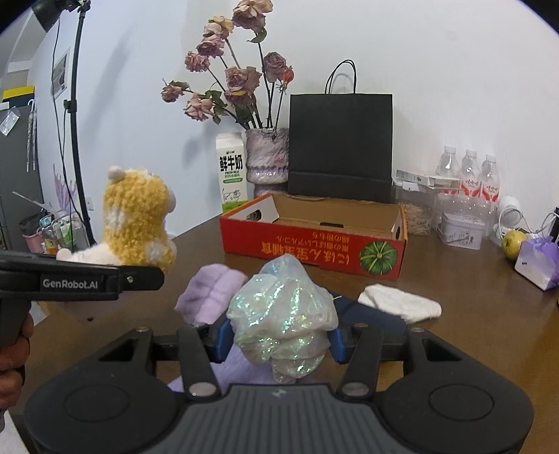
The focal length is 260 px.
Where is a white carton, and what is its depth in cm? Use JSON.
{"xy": [230, 147], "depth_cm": 61.5}
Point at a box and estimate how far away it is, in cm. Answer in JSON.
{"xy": [354, 237], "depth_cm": 38.1}
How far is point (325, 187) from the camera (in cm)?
60.6
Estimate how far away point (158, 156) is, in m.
0.925
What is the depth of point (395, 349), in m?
0.085
